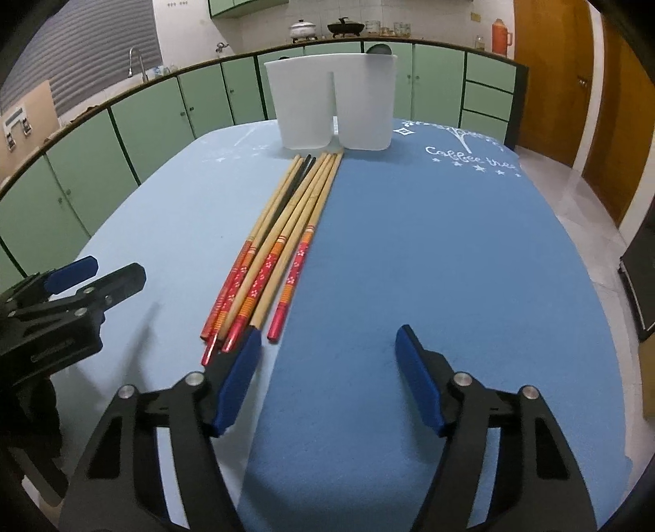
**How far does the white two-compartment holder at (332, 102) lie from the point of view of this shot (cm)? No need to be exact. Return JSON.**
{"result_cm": 25}

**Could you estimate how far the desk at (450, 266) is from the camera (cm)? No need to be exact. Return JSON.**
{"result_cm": 15}

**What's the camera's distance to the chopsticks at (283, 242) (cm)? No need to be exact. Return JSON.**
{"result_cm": 17}

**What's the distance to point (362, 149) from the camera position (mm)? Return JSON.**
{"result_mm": 280}

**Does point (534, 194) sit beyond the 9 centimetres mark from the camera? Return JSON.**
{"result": true}

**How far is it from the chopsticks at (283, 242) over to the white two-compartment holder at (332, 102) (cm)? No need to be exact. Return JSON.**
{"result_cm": 20}

